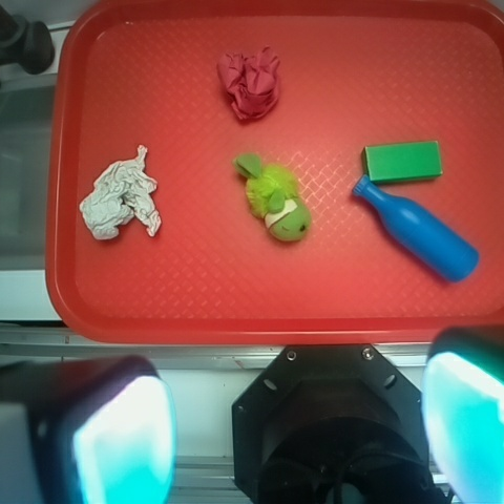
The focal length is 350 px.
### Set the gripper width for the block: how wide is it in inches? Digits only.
1.2

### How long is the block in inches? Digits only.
2.3

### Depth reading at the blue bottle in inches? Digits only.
10.2

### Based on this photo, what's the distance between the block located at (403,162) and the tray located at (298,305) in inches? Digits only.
5.6

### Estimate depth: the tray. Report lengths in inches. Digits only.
11.1

